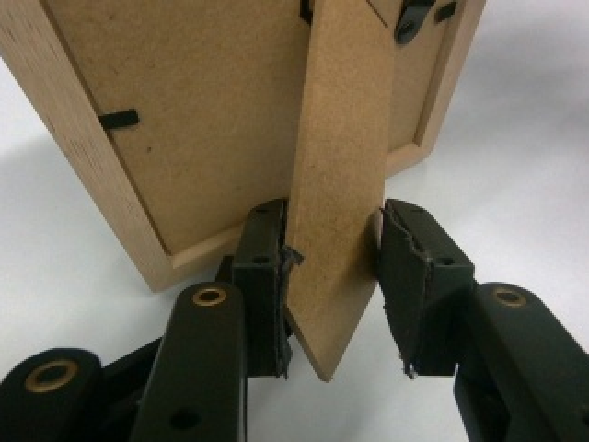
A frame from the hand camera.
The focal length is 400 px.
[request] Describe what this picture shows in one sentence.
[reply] A black two-fingered gripper is positioned around the brown fold-out stand on the back of a wooden picture frame, which is against a plain white surface.
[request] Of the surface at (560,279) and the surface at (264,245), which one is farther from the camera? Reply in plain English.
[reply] The surface at (560,279) is deeper.
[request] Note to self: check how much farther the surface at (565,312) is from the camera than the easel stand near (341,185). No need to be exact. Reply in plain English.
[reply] Roughly 2 inches farther from the camera.
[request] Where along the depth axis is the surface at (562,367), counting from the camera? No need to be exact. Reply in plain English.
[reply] 2 inches, roughly.
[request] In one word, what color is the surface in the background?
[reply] White
